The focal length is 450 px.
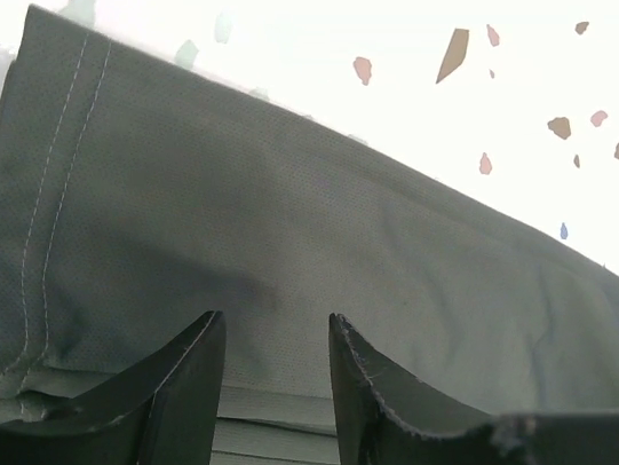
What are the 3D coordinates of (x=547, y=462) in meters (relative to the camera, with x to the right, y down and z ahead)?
(0.017, 0.016, 0.031)

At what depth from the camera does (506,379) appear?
24.7 centimetres

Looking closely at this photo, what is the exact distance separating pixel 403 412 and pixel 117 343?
0.11m

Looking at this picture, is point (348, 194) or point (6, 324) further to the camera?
point (348, 194)

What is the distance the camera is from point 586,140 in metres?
0.24

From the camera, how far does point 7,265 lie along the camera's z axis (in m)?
0.13

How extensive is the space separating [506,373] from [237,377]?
158 millimetres

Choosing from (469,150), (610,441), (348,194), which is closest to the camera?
(610,441)

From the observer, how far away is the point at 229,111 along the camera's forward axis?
0.500 feet

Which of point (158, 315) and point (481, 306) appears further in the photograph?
point (481, 306)

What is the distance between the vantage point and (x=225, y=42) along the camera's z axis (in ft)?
0.50

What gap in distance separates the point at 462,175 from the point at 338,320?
11.0 cm

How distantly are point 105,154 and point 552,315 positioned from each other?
0.24m

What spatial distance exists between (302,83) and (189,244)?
72 millimetres

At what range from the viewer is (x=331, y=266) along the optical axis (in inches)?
7.22

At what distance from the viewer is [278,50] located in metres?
0.16

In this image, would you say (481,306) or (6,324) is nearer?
(6,324)

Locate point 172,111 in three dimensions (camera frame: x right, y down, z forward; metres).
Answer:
(-0.044, -0.039, 0.144)

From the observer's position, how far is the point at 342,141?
0.17 m

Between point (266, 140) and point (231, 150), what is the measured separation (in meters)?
0.01

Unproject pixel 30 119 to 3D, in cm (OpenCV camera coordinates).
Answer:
(-8.2, -3.3, 12.9)

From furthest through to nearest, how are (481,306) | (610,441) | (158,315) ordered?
(481,306) > (158,315) > (610,441)

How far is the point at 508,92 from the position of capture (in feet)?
0.69
